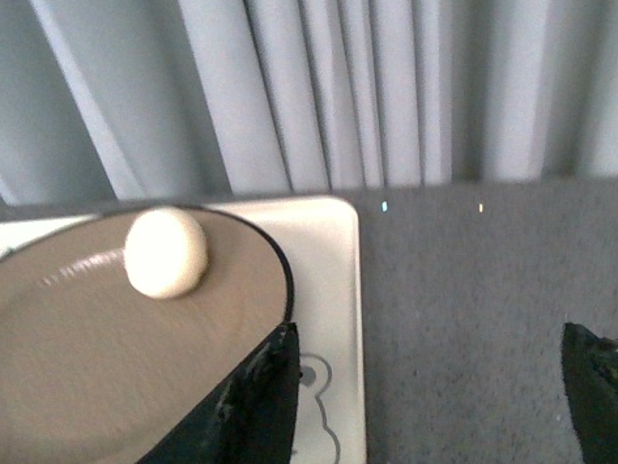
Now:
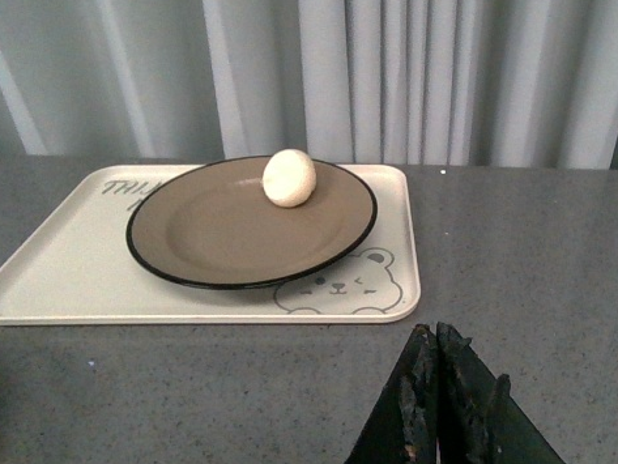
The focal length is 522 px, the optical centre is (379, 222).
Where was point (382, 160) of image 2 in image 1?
[330, 187]
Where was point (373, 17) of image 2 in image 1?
out of view
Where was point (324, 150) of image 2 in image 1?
[248, 182]
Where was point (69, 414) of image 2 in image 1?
out of view
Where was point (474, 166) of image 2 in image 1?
[461, 184]
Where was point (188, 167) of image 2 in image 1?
[61, 223]
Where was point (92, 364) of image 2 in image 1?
out of view
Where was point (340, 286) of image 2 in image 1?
hidden
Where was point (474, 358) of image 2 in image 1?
on the gripper
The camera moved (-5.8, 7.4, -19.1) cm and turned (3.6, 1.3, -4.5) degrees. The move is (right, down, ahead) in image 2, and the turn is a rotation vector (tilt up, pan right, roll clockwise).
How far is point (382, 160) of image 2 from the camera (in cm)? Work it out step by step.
Same point in image 1: (330, 187)
Lens distortion: small
Corrected for the turn = (330, 187) rotated by (-3.6, -1.3, 4.5) degrees = (320, 216)
Parallax in x = 320 − 382 = -62 px
Pixels from centre = 320 − 379 = -59 px
Depth = (focal length × move right − pixels from centre × move ahead) / parallax = (522 × (-5.8) − (-59) × (-19.1)) / (-62) = (-3027.6 − 1126.9) / (-62) = -4154.5 / (-62) = 67.0 cm
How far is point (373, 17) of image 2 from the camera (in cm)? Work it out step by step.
Same point in image 1: out of view, so can't triangulate
Estimated depth ≈ 56.3 cm
